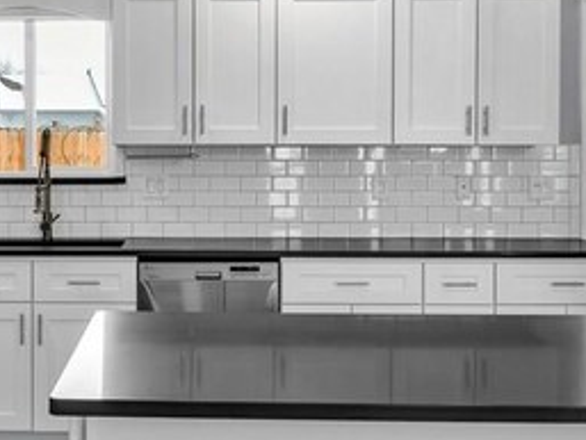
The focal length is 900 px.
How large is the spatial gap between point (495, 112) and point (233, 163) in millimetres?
1242

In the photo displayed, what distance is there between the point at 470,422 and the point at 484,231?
312 cm

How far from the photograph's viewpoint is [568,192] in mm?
4688

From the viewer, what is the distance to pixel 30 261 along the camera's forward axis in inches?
150

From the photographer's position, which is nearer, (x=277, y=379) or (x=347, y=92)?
(x=277, y=379)

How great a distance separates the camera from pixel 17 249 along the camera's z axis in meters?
3.81

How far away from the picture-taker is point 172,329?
2.05 metres

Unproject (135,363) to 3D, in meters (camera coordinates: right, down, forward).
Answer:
(-0.30, 0.28, 1.73)

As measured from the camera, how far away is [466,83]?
428 centimetres

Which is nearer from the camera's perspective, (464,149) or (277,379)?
(277,379)

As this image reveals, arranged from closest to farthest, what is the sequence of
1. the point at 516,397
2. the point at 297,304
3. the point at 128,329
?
the point at 516,397 → the point at 128,329 → the point at 297,304

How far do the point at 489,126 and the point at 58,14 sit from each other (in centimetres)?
207

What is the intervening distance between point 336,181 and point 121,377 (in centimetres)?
301

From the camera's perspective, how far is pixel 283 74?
4.19m

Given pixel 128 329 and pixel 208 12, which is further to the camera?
pixel 208 12

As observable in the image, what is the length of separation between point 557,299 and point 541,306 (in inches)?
2.9

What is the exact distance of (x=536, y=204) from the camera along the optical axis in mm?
4672

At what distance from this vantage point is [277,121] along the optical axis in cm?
421

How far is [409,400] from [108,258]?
247 cm

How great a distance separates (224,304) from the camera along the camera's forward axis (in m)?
3.90

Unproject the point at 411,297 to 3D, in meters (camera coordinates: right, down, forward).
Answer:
(0.49, 0.33, 4.03)

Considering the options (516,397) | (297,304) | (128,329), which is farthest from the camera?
(297,304)

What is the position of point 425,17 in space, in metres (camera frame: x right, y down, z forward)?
(0.60, -0.94, 4.24)
